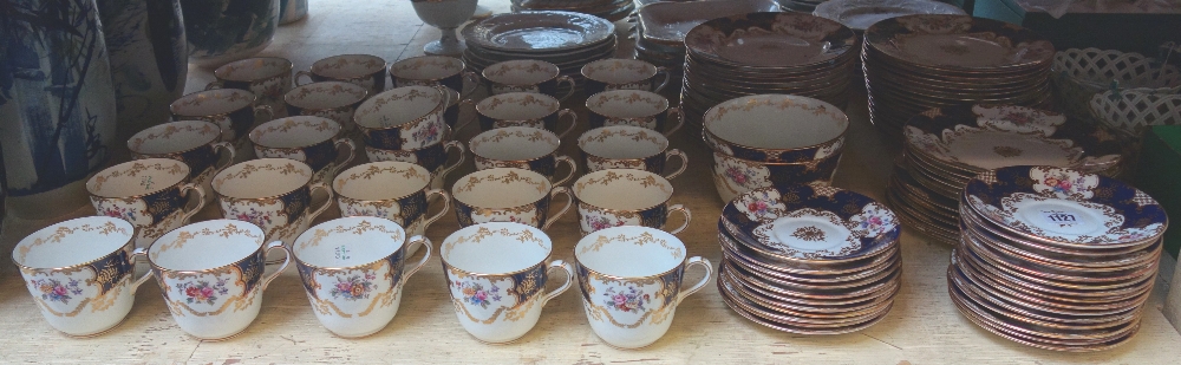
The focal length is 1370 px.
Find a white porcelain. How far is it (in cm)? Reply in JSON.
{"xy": [356, 272], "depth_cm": 91.8}
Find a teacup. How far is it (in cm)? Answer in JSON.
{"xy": [214, 275], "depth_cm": 92.1}
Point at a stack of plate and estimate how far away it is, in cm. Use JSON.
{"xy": [983, 150], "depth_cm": 111.6}
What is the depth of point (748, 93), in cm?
119.4
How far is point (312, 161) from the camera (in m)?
1.139
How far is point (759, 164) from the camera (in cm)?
105.3
